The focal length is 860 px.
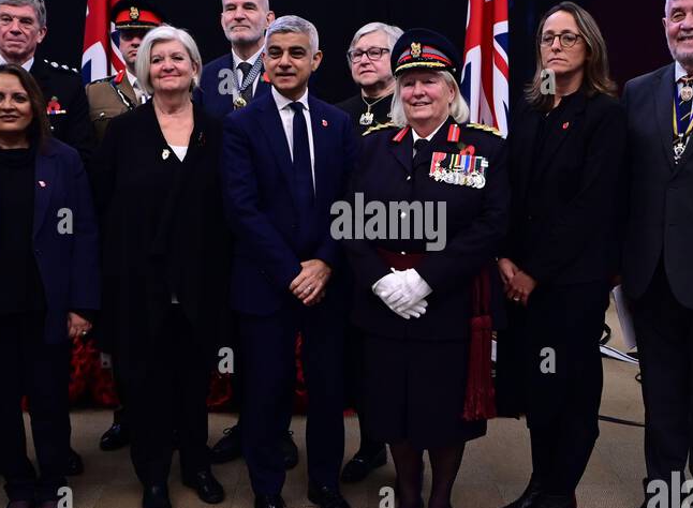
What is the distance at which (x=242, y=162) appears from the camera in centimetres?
275

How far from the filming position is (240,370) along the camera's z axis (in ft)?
10.1

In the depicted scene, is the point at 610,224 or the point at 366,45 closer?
the point at 610,224

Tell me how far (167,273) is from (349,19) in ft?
15.3

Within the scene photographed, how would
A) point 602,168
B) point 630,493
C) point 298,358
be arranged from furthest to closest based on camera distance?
point 298,358, point 630,493, point 602,168

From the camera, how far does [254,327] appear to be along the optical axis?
2834mm

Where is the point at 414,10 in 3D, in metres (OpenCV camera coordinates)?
(0.56, -1.98, 6.98)

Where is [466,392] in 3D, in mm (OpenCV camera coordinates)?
(365, 422, 2580)

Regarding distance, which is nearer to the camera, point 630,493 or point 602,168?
point 602,168

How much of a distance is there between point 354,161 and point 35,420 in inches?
53.6

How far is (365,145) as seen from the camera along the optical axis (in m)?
2.69

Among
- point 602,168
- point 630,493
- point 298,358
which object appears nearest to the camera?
point 602,168

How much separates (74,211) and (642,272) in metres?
1.82

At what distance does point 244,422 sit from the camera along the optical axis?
2.92 metres

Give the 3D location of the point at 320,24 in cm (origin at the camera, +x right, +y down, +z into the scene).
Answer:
(-21, -187, 704)

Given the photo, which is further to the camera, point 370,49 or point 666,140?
point 370,49

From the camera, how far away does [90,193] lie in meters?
2.90

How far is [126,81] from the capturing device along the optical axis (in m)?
3.87

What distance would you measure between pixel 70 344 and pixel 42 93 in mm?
908

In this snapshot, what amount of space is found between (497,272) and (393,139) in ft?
1.75

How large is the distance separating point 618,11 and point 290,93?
5.13m

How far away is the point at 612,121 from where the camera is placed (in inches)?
101

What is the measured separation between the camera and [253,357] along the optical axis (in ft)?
9.37
